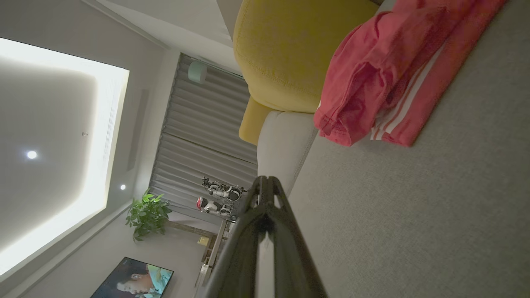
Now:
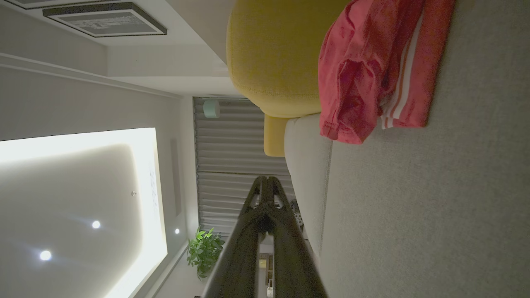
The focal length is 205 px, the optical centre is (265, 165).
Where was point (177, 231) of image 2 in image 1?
[123, 187]
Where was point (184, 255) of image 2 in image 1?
[124, 213]
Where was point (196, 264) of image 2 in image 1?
[135, 225]
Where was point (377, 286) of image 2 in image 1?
[321, 277]
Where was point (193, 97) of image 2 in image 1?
[181, 54]
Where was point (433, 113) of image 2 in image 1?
[421, 137]
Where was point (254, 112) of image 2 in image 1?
[239, 91]
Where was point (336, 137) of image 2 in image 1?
[329, 133]
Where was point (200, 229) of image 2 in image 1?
[149, 192]
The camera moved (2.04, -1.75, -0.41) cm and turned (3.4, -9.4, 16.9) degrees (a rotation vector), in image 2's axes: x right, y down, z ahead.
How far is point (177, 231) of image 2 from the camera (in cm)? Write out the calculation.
Same point in image 1: (123, 187)
Lens distortion: small
With the camera's turn undone = (123, 187) rotated by (-3.4, 9.4, -16.9) degrees = (179, 230)
Parallax in x = 179 − 177 = 2 px, too small to triangulate
Depth by eye ≈ 391.9 cm
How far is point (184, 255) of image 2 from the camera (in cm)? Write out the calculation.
Same point in image 1: (124, 213)
Lens distortion: small
With the camera's turn undone = (124, 213) rotated by (-3.4, 9.4, -16.9) degrees = (186, 253)
Parallax in x = 186 − 184 = 2 px, too small to triangulate
Depth by eye ≈ 390.9 cm
